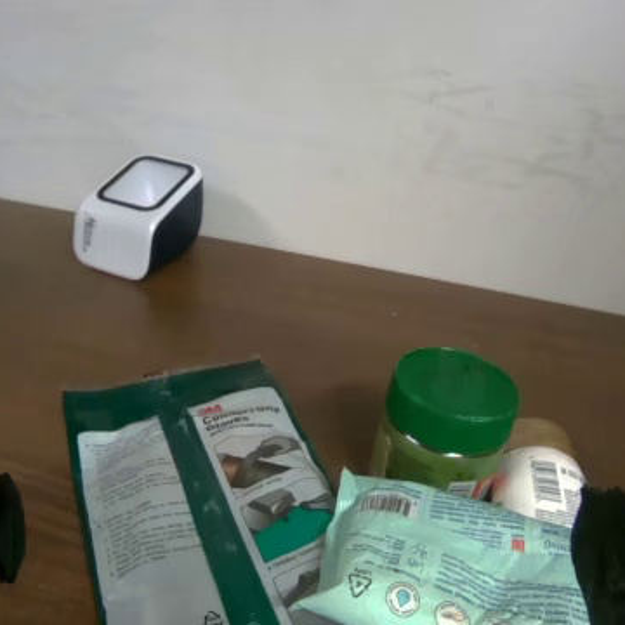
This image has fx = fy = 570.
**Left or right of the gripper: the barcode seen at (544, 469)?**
right

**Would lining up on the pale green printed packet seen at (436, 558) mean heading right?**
yes

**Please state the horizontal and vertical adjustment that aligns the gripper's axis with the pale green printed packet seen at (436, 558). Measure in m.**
0.06 right, then 0.12 down

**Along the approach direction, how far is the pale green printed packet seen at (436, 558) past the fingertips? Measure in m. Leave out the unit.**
0.10

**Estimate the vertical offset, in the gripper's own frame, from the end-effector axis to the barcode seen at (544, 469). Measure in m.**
0.13 down

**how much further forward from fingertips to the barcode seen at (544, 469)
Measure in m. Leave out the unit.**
0.16

